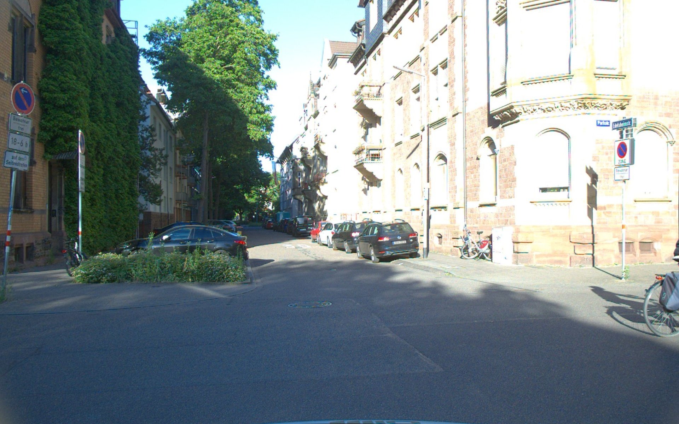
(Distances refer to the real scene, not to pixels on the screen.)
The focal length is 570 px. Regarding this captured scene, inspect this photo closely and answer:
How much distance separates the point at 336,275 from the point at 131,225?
1955 cm

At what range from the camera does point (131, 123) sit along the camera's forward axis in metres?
33.4

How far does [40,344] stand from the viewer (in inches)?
269

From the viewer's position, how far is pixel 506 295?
10669 millimetres

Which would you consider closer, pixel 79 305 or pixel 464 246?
pixel 79 305

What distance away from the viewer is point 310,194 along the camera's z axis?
64.1 meters

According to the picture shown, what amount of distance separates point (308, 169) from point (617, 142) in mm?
57815

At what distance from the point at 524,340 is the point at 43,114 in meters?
17.6

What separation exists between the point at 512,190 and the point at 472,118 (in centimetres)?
404

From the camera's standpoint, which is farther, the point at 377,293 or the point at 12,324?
the point at 377,293

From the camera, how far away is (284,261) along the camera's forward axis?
73.6ft

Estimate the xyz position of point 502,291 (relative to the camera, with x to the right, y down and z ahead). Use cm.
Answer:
(312, 156, 1131)

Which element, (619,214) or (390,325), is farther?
(619,214)

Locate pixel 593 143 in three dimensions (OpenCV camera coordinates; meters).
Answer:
(7.23, -1.81, 16.61)

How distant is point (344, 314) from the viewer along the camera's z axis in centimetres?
866

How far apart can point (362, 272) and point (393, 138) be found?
54.3ft

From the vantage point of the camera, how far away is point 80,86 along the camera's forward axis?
64.0 ft

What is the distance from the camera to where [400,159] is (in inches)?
1204

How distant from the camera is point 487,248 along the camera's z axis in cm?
1921

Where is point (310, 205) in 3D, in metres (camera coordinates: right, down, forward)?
(-3.99, -0.33, 66.30)

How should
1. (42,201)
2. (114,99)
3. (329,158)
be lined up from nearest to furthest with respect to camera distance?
(42,201), (114,99), (329,158)

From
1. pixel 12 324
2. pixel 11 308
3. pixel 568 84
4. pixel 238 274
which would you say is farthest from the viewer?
pixel 568 84

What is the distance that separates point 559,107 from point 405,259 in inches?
293
